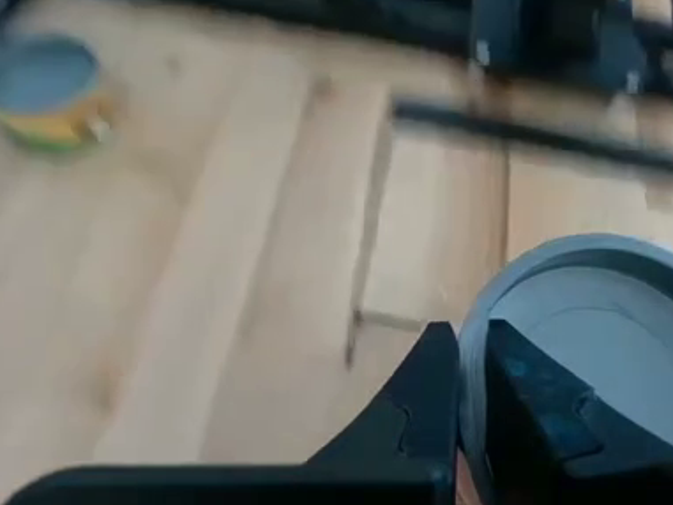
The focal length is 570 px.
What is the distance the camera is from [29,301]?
0.311 metres

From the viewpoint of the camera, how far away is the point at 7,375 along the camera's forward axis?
293 millimetres

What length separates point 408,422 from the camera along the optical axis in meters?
0.066

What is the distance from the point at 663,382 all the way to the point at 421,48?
352mm

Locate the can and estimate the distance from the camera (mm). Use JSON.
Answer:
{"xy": [622, 357], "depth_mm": 110}

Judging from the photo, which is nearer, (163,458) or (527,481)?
(527,481)

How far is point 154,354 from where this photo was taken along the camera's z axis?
0.976 feet

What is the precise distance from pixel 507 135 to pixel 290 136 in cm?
14.3

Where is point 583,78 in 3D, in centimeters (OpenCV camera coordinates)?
(17.1, -12.1, 37.6)

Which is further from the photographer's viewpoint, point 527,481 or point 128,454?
point 128,454

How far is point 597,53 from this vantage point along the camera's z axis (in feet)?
1.248

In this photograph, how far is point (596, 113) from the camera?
15.21 inches

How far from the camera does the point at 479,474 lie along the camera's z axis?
0.090m

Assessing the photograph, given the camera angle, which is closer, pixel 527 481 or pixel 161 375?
pixel 527 481

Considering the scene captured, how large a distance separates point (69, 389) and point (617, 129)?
1.201ft

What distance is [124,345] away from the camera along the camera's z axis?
11.81 inches

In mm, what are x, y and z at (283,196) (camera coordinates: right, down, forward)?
(-30, -33, 345)

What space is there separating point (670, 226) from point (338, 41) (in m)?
0.261
